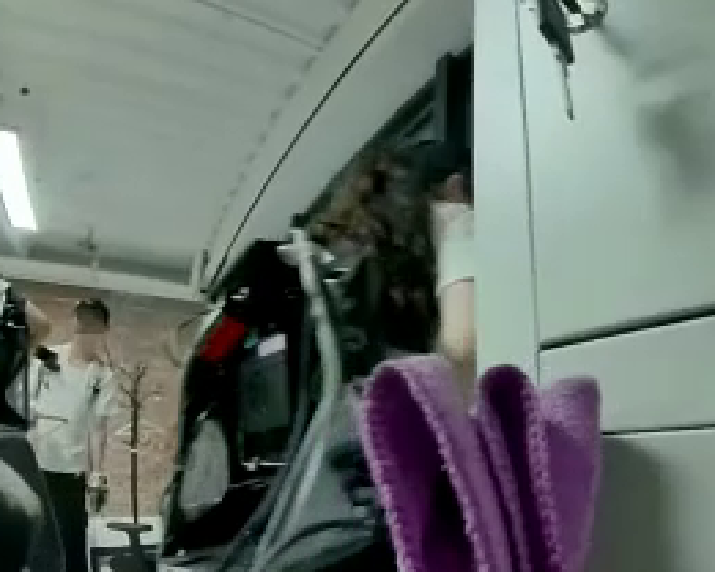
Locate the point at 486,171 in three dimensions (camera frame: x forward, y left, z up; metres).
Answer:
(0.187, -0.055, 0.054)

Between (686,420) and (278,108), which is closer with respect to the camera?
(686,420)

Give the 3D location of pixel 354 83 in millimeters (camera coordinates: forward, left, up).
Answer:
(2106, 56, 989)

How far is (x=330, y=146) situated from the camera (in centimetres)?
258.2

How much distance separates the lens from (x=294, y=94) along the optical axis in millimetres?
2570

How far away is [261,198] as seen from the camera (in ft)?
10.46

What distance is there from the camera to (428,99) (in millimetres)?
2057

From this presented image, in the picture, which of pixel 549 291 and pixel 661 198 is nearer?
pixel 661 198

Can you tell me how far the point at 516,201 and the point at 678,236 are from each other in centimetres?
7.3

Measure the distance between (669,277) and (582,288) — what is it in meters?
0.03

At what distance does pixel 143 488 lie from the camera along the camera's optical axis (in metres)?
3.83

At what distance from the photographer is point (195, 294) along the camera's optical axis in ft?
15.11

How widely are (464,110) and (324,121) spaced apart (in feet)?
2.94

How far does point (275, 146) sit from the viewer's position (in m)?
2.86

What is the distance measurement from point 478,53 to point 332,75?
221.3cm

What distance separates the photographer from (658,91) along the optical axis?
0.12 m

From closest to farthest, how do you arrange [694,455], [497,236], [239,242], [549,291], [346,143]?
1. [694,455]
2. [549,291]
3. [497,236]
4. [346,143]
5. [239,242]
